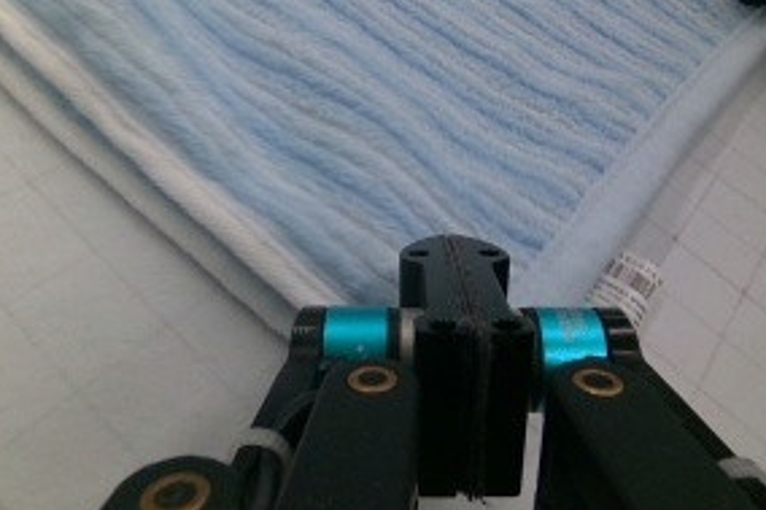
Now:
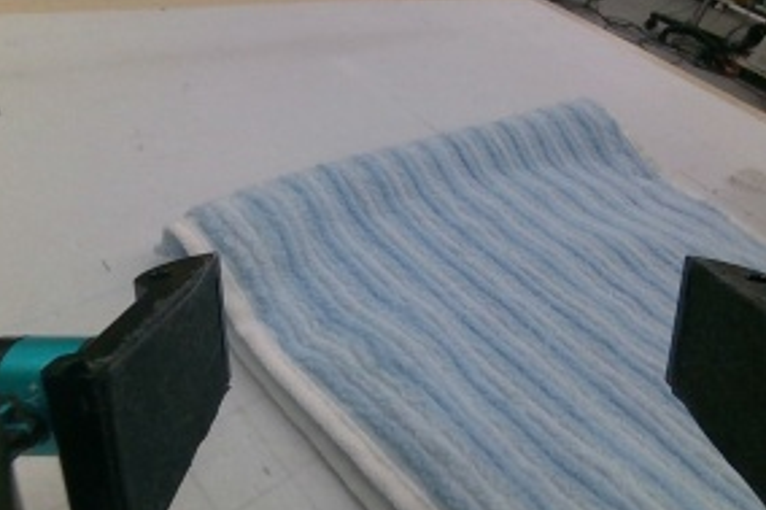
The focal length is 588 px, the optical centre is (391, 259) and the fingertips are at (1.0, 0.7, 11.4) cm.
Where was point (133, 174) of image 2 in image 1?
out of view
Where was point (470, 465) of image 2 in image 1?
[118, 20]
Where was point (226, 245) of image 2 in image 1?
out of view
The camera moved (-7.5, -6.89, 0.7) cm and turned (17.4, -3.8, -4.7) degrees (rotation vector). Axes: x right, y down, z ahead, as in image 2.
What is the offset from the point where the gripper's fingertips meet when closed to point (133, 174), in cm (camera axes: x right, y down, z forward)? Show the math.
Same point in image 1: out of view, so can't triangulate
Depth by eye ≈ 22.8 cm
Right of the camera = (x − centre x) × depth ÷ focal length = (133 − 391) × 22.8 ÷ 588 = -10.0 cm
Down from the camera = (y − centre y) × depth ÷ focal length = (174 − 259) × 22.8 ÷ 588 = -3.3 cm
From the fingertips = (right, down, depth) − fingertips = (-10.0, -3.3, 22.8) − (1.0, 0.7, 11.4) = (-11.0, -4.0, 11.4) cm
Would closing now pinch that exact spot? no
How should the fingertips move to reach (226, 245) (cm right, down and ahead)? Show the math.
Same point in image 1: out of view, so can't triangulate
Depth by eye ≈ 20.2 cm
Right of the camera = (x − centre x) × depth ÷ focal length = (226 − 391) × 20.2 ÷ 588 = -5.7 cm
Down from the camera = (y − centre y) × depth ÷ focal length = (245 − 259) × 20.2 ÷ 588 = -0.5 cm
From the fingertips = (right, down, depth) − fingertips = (-5.7, -0.5, 20.2) − (1.0, 0.7, 11.4) = (-6.7, -1.2, 8.8) cm
Would closing now pinch that exact spot? no
